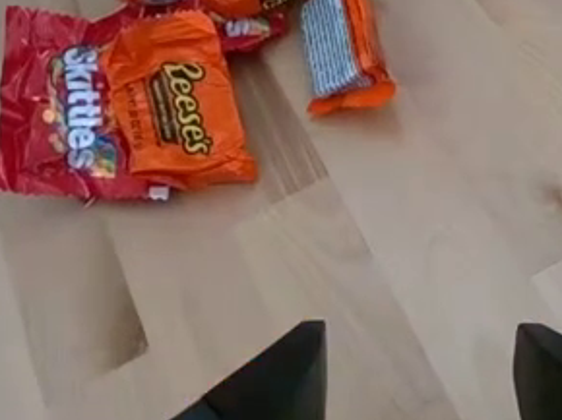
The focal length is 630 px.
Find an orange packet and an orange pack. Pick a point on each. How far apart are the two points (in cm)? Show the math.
Orange packet: pixel (351, 82), depth: about 25.2 cm
Orange pack: pixel (171, 86), depth: about 25.8 cm
Difference across the image: about 7.5 cm
Depth difference = 25.8 - 25.2 = 0.6 cm
Distance = sqrt(difference across the image^2 + depth difference^2) = sqrt(7.5^2 + 0.6^2) = 7.5 cm
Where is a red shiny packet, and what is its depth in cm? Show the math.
Pixel: (62, 155)
Opposite edges: (78, 18), (78, 198)
Apparent size = 198 - 18 = 180 px
Physical size: about 8.0 cm
Distance from the camera = focal length * physical size / apparent size = 630 * 8.0 / 180 = 28.0 cm
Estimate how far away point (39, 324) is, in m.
0.254
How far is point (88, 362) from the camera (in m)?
0.245
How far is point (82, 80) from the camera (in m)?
0.260
